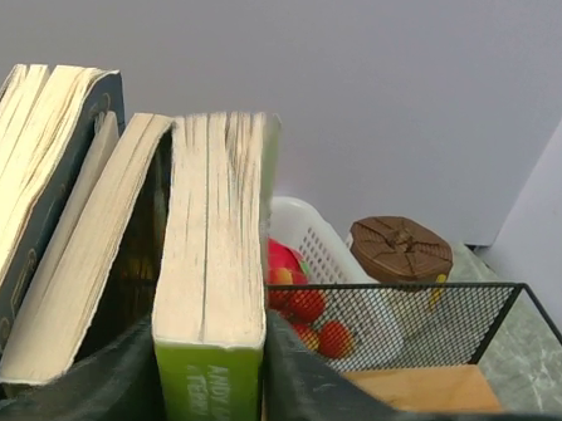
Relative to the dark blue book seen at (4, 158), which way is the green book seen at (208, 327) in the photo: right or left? right
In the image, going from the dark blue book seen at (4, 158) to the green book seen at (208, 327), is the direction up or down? down
